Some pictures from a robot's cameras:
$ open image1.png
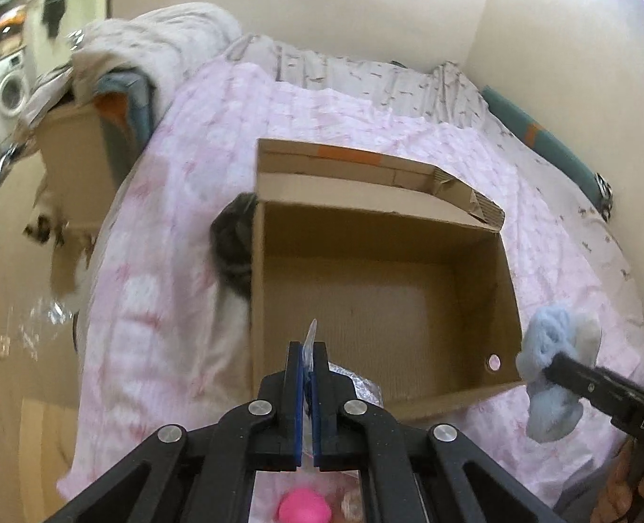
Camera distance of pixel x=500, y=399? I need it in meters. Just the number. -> 0.307
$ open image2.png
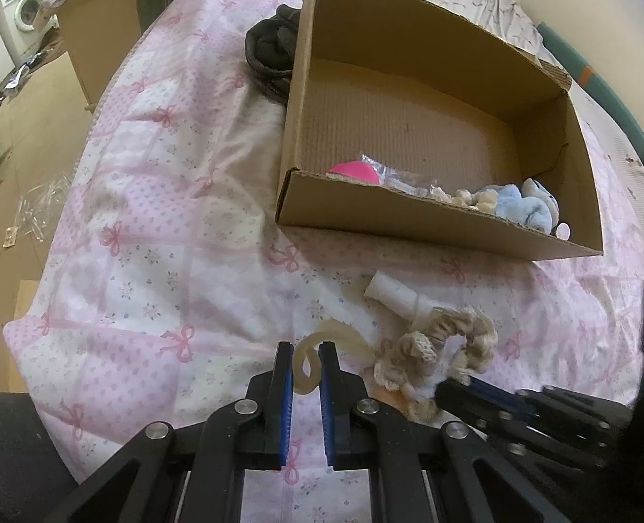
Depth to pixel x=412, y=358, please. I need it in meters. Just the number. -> 0.159
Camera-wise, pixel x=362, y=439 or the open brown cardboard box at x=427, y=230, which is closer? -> pixel x=362, y=439
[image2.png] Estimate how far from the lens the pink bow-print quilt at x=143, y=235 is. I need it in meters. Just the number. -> 0.165
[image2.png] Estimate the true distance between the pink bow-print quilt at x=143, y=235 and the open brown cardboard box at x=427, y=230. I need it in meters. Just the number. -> 0.186
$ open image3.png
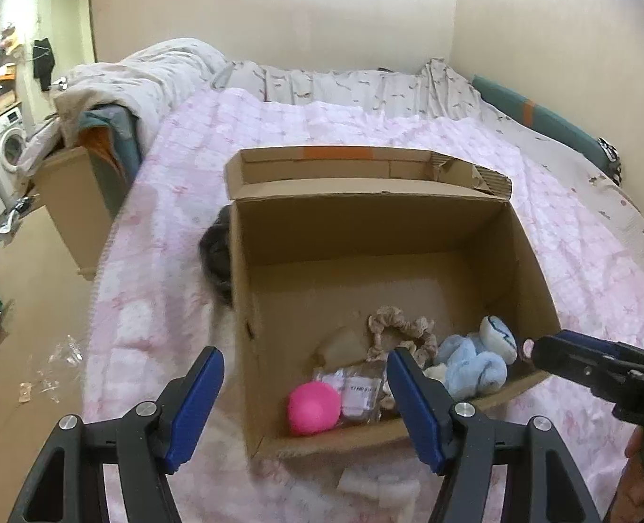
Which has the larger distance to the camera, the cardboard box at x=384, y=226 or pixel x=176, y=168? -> pixel x=176, y=168
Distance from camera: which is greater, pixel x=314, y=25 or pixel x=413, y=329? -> pixel x=314, y=25
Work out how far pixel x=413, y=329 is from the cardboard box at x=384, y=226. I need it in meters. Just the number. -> 0.105
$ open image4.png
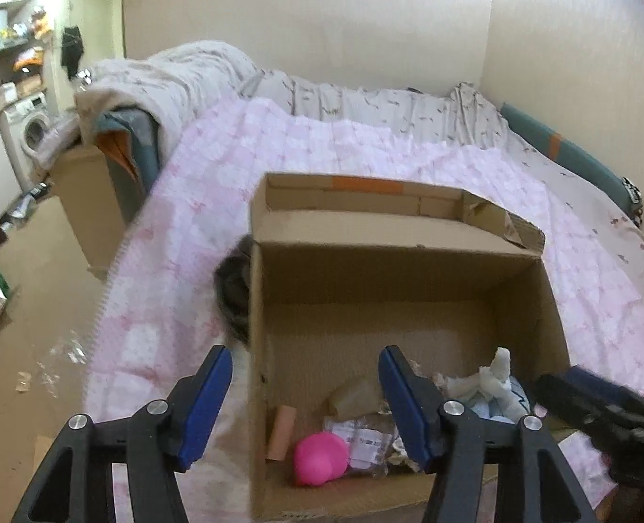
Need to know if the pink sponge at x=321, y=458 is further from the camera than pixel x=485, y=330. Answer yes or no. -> No
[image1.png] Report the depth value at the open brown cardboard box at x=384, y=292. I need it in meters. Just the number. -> 0.350
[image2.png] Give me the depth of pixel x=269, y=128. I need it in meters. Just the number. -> 0.229
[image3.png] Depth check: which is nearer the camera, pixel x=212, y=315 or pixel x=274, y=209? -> pixel x=274, y=209
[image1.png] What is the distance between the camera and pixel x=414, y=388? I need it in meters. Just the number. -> 0.302
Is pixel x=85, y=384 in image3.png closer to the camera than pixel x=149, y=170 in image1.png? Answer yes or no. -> Yes
